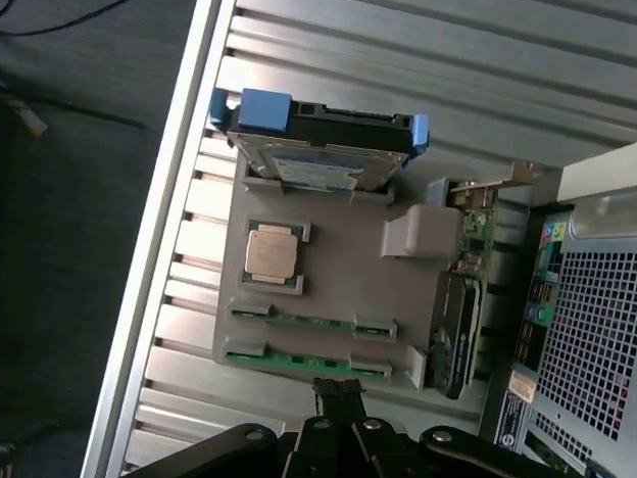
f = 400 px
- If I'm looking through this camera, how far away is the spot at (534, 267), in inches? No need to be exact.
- ~14 in.
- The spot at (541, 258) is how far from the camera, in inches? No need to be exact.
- ~13 in.
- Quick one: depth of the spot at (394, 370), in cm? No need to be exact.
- ~36 cm.
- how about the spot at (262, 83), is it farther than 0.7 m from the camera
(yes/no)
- No.
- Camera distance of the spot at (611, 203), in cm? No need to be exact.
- ~27 cm.
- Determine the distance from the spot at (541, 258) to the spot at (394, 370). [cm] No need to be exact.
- ~16 cm.
